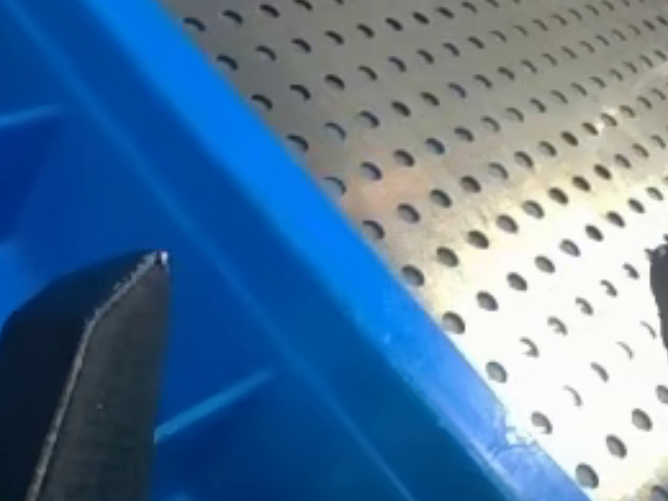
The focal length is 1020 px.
- Taking pixel <142, 137> as the closer one, how much farther is pixel <525, 14>?
- 20.6 centimeters
- Taking pixel <620, 443> as the closer one, how much farther is pixel <661, 37>?
- 17.0 centimeters
- Taking pixel <93, 430> as the closer one, how much farther is pixel <453, 386>?
- 6.2 centimeters
- Find the depth of pixel <3, 345>.
- 8.0 centimeters
- how far is it pixel <453, 386> to pixel <661, 37>
- 31.4 centimeters
